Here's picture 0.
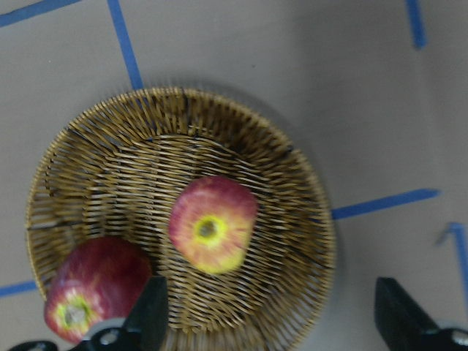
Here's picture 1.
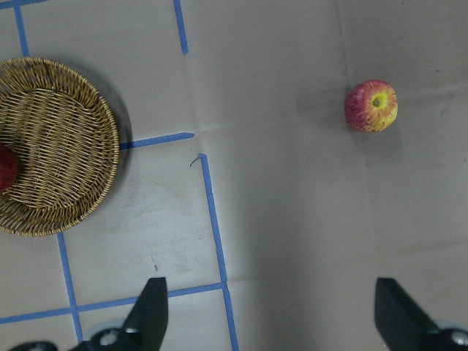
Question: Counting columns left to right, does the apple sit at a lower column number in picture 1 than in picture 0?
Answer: no

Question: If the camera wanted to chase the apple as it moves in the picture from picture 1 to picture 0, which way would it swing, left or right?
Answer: left

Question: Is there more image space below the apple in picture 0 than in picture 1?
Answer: no

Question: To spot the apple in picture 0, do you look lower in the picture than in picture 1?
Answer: yes

